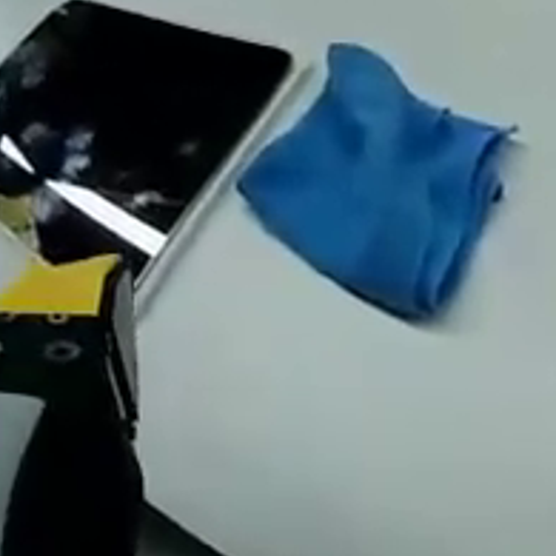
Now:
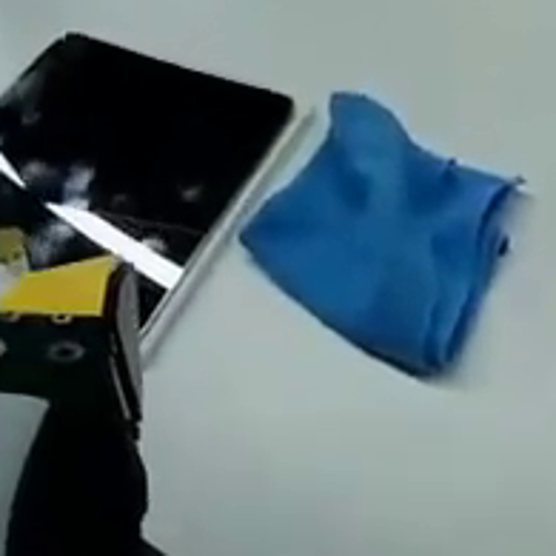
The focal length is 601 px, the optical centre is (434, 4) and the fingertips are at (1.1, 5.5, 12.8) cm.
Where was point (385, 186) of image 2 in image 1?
[381, 137]
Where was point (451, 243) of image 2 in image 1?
[447, 190]
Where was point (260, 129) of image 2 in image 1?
[259, 84]
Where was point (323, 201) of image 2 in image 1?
[320, 149]
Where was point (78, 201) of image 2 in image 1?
[78, 157]
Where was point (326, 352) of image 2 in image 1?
[318, 298]
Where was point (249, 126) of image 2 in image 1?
[248, 82]
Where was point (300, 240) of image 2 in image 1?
[297, 189]
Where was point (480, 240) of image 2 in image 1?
[474, 186]
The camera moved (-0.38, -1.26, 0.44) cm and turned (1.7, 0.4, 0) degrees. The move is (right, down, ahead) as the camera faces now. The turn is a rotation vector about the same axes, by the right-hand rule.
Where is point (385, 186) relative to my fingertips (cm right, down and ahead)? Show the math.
Same point in image 1: (381, 137)
Lens distortion: too large to triangulate
Depth ≈ 23.0 cm
Right of the camera ≈ -1.9 cm
Down from the camera ≈ 7.2 cm
Offset = (right, down, depth) - fingertips = (-1.9, 7.2, 23.0) - (1.1, 5.5, 12.8) = (-3.0, 1.7, 10.2) cm
Would the fingertips close on that exact spot? no
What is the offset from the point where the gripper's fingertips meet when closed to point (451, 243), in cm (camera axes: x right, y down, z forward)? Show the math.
Same point in image 1: (447, 190)
Lens distortion: too large to triangulate
Depth ≈ 21.0 cm
Right of the camera ≈ 0.6 cm
Down from the camera ≈ 8.9 cm
Offset = (right, down, depth) - fingertips = (0.6, 8.9, 21.0) - (1.1, 5.5, 12.8) = (-0.5, 3.4, 8.2) cm
Would the fingertips close on that exact spot? no
